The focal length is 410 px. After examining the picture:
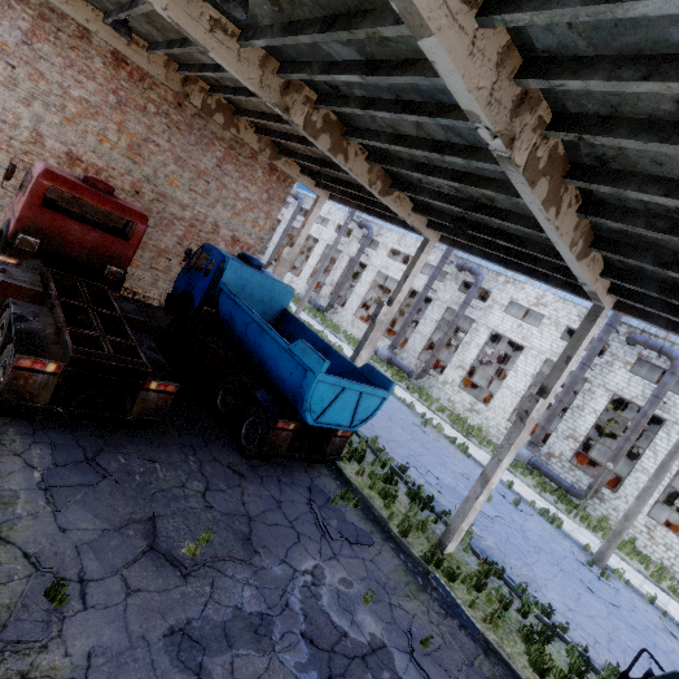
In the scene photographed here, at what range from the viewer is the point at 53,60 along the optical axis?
493 inches

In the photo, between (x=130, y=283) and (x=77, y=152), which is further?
(x=130, y=283)

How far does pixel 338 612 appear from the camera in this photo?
24.2 ft

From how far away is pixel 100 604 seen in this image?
546 centimetres

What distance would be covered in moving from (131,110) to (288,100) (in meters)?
8.00

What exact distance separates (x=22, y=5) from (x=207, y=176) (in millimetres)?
6730

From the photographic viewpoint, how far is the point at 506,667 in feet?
27.1

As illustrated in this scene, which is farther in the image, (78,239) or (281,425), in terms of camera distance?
(78,239)

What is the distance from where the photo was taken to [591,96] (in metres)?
4.85

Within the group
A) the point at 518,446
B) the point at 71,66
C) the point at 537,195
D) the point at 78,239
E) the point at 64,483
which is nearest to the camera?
the point at 537,195

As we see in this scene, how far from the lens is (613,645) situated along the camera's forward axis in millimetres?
11301

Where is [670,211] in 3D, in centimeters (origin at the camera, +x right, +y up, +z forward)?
(498, 192, 604)

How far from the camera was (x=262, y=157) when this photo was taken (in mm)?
17425

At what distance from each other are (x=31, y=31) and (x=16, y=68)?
1118 mm

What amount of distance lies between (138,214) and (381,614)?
39.1 feet

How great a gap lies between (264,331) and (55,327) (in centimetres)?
454

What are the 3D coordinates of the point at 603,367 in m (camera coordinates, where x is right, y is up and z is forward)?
(16.58, -1.73, 25.59)

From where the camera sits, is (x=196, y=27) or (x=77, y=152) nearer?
(x=196, y=27)

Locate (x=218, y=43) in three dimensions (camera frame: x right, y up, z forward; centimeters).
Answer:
(-237, 582, 807)

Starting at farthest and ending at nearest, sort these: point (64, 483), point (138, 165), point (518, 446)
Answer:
1. point (138, 165)
2. point (518, 446)
3. point (64, 483)

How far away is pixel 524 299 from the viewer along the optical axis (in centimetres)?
2997

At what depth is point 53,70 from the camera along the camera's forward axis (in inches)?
497

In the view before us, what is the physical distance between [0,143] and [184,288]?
6670 millimetres
